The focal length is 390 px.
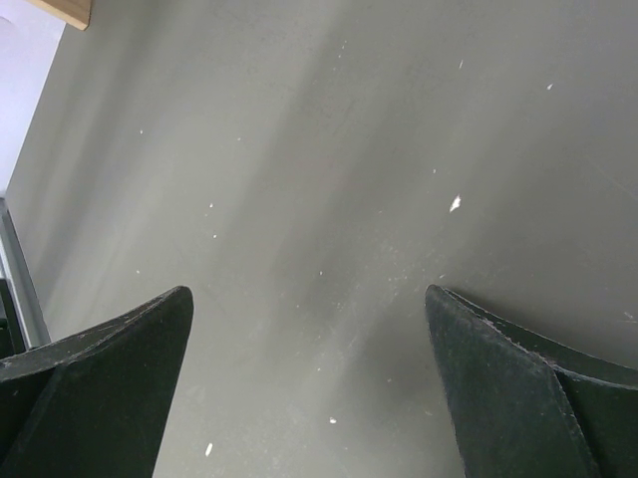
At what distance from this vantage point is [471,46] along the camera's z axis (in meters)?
0.16

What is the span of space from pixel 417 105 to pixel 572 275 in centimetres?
9.2

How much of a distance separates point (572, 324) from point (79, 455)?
13.8cm

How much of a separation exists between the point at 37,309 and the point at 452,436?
0.45 m

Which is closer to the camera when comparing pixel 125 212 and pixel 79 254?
pixel 125 212

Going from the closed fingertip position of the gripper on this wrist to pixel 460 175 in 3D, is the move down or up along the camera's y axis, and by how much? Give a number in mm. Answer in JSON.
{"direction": "up", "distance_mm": 46}

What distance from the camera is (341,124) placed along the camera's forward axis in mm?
194

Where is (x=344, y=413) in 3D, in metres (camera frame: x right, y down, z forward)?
(0.011, 0.074, 0.169)

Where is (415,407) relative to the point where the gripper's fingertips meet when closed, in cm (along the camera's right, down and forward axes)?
(4.1, 4.4, 0.1)

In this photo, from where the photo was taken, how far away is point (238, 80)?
0.829 ft

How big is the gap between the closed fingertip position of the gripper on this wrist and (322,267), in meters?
0.04

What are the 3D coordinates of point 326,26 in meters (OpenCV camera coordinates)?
(0.004, -0.118, 0.211)

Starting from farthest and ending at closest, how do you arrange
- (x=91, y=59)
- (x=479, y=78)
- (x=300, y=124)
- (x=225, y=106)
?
(x=91, y=59), (x=225, y=106), (x=300, y=124), (x=479, y=78)

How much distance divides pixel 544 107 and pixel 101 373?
0.16m

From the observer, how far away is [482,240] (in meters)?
0.14

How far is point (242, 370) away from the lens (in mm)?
211

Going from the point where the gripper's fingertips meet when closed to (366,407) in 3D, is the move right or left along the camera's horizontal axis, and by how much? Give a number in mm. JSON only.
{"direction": "right", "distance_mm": 24}

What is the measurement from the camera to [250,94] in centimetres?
24.3

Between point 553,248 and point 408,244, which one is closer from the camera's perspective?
point 553,248

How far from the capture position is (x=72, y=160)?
41.8cm

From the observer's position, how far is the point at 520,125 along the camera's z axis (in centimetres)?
14.2

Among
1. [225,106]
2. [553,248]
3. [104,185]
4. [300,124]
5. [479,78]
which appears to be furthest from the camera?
[104,185]

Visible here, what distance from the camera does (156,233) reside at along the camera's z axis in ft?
0.94

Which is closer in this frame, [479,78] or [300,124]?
[479,78]

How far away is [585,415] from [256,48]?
0.828ft

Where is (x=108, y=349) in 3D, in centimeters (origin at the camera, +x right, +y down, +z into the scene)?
(-4.8, 2.4, 8.8)

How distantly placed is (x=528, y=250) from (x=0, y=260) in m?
0.62
